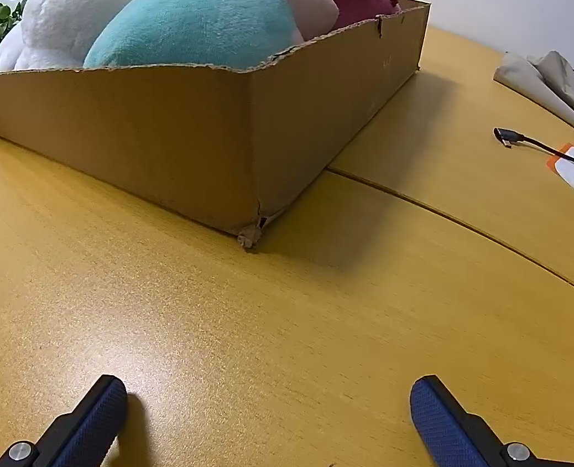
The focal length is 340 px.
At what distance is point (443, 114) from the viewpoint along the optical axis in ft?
0.90

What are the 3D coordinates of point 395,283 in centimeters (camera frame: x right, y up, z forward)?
(4.7, -2.1, 14.2)

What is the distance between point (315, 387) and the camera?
0.357ft

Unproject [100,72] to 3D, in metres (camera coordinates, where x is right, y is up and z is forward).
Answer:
(-0.074, 0.070, 0.114)

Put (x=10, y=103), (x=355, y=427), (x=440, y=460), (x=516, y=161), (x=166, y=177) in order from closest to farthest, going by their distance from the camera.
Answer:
(x=440, y=460), (x=355, y=427), (x=166, y=177), (x=10, y=103), (x=516, y=161)

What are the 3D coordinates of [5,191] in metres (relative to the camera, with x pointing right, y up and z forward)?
(-0.215, 0.042, 0.195)

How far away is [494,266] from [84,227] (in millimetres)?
219

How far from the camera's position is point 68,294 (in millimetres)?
132

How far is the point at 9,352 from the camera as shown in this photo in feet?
0.36

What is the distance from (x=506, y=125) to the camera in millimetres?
281

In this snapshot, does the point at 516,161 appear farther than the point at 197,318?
Yes

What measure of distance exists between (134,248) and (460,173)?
20.4cm

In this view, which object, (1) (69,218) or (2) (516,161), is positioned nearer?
(1) (69,218)

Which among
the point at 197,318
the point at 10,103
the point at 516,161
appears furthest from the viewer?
the point at 516,161

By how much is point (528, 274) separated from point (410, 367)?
0.10m

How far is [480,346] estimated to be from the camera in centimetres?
12.0

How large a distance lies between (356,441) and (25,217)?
0.728 feet

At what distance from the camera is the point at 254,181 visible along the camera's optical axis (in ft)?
0.41

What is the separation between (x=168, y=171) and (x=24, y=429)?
12.7 cm

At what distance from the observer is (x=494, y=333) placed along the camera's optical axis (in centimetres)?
12.4

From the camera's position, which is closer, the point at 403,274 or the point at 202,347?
the point at 202,347

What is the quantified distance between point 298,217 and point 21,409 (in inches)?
6.14

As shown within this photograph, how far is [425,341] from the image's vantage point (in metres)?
0.12
